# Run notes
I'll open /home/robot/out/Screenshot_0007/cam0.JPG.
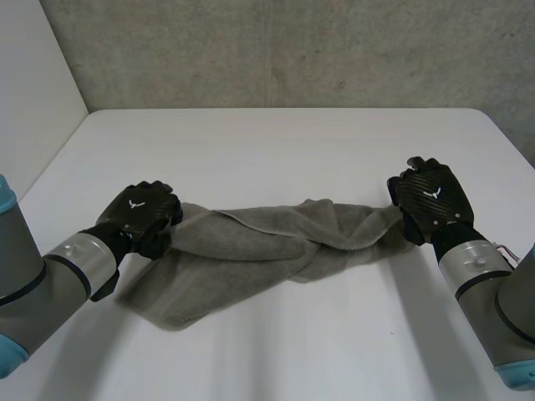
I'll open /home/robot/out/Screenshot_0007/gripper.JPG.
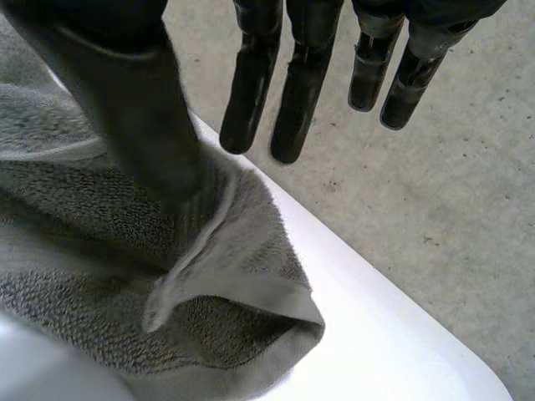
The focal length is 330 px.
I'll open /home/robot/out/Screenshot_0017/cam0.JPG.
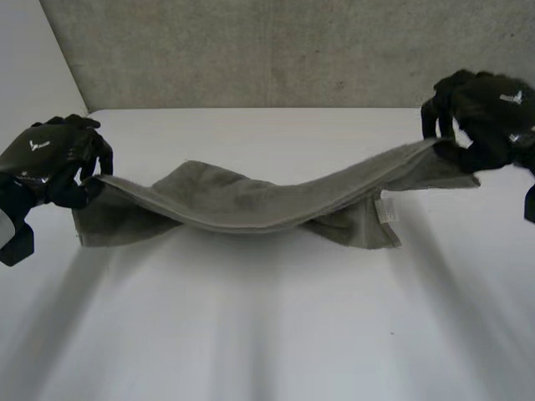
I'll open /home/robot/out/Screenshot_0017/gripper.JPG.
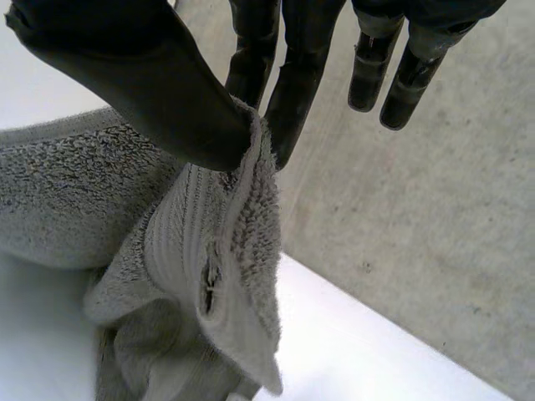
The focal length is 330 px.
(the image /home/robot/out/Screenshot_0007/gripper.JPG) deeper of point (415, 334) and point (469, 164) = point (469, 164)
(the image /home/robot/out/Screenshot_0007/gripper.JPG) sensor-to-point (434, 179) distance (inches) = 23.7
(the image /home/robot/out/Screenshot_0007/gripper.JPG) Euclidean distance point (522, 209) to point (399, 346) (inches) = 13.5
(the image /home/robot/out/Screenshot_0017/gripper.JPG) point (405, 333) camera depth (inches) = 25.2
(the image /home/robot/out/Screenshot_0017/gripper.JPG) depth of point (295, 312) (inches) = 22.4
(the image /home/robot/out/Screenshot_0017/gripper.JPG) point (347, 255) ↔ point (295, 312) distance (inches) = 7.9
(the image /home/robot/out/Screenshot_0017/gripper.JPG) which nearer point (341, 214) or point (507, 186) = point (507, 186)
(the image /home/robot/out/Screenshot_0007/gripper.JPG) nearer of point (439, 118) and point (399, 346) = point (399, 346)
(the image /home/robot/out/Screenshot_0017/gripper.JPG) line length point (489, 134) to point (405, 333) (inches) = 15.8
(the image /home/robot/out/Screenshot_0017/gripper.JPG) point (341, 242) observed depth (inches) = 28.1
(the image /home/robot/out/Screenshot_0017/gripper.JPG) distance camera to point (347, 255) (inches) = 27.8
